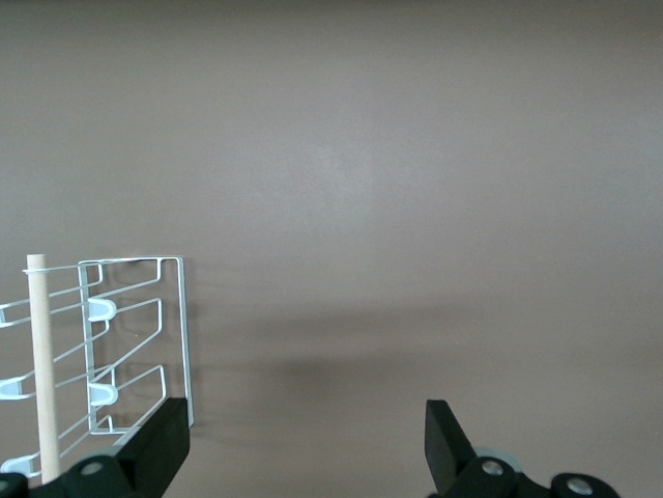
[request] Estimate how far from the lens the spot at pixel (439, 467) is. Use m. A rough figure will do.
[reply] Approximately 0.13m.
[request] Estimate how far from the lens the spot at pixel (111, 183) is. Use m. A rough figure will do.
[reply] Approximately 0.51m.
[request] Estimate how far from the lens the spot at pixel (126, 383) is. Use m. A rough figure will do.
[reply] Approximately 0.51m.
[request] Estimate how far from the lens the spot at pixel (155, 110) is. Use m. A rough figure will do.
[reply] Approximately 0.50m.
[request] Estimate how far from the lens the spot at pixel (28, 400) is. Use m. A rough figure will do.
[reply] Approximately 0.53m.
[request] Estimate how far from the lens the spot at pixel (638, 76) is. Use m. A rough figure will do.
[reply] Approximately 0.49m.
